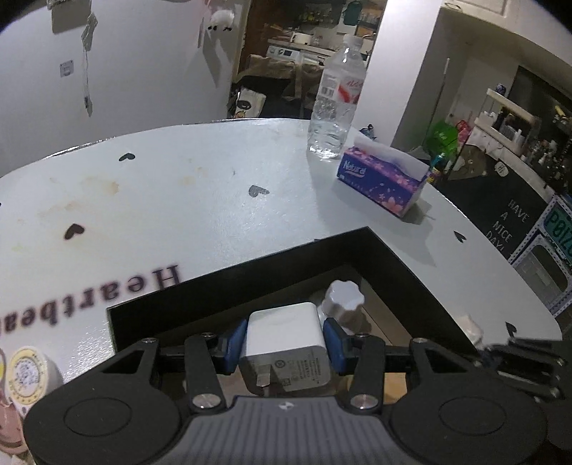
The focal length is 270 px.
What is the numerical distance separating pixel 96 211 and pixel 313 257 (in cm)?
25.8

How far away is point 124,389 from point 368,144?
1.251 ft

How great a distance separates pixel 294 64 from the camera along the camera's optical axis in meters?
0.870

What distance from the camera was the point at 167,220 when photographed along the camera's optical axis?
0.878 ft

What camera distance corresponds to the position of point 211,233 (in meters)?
0.265

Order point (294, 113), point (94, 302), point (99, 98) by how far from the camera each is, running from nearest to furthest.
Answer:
point (94, 302)
point (99, 98)
point (294, 113)

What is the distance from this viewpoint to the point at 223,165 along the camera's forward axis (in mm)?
359

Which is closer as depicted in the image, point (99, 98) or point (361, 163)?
point (361, 163)

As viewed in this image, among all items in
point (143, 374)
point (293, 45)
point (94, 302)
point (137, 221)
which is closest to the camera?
point (143, 374)

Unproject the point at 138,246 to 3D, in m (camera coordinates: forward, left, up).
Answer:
(0.236, 0.145, 0.014)

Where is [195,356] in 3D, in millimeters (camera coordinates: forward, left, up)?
(84, 31, -33)

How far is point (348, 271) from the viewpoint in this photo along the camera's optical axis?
0.749 feet

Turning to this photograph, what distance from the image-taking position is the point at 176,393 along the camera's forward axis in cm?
15.2

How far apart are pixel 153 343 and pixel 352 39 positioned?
1.489 feet

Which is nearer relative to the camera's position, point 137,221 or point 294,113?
point 137,221

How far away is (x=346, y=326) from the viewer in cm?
20.3

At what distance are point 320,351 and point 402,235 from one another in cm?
26.5

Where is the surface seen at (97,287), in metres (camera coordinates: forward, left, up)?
(0.196, 0.168, -0.023)

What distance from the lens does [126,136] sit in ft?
1.267

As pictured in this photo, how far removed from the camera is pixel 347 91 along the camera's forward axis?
34.8 cm

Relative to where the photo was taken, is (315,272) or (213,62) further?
(213,62)

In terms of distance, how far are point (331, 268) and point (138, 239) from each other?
0.191 meters

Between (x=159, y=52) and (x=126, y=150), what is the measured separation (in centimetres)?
67.1
